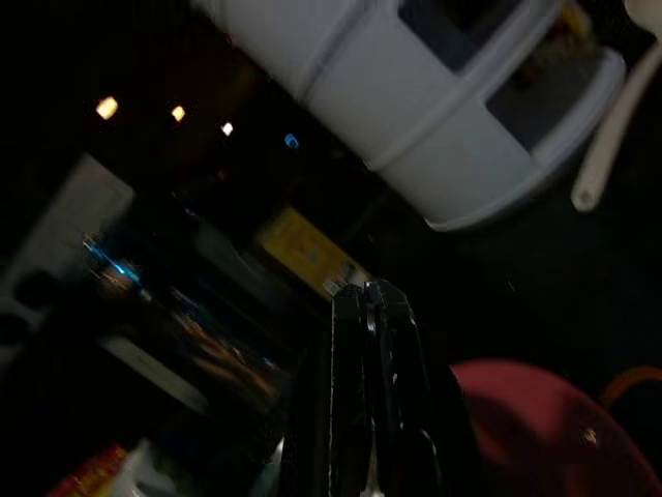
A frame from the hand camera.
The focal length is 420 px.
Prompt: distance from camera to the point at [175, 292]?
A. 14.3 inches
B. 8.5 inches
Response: A

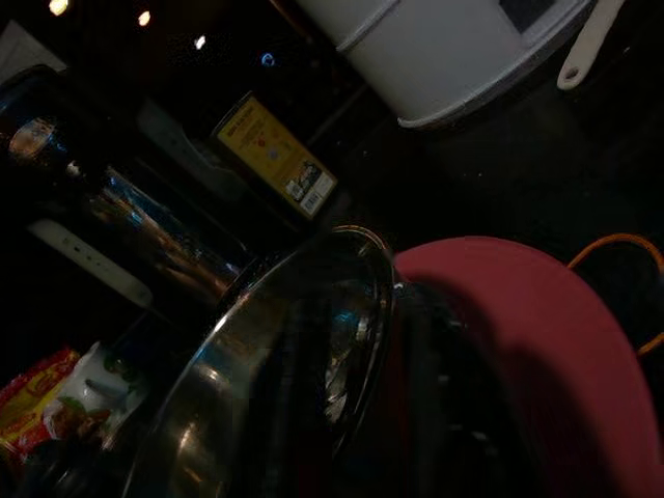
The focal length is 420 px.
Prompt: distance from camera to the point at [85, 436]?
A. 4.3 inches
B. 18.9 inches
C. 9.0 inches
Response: B

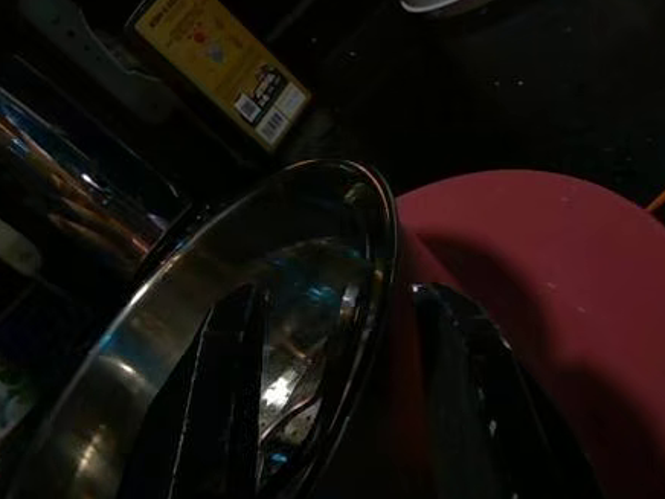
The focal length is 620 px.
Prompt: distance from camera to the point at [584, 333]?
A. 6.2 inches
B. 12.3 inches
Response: A

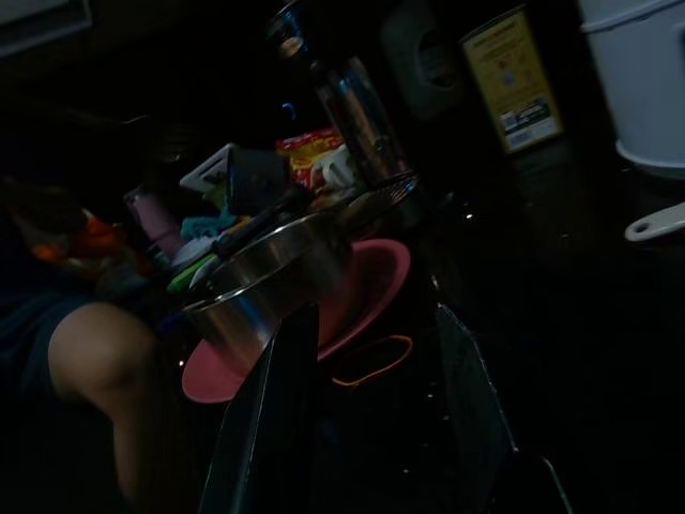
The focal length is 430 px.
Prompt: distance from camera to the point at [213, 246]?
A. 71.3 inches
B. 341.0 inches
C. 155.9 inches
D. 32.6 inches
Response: D

